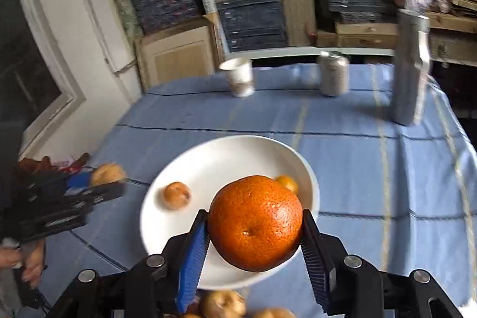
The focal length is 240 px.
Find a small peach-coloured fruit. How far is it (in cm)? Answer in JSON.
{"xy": [176, 195], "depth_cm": 33.8}
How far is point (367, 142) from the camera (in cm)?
38.4
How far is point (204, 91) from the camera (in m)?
0.66
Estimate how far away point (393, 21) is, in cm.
98.8
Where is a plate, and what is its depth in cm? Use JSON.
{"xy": [230, 158], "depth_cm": 40.7}
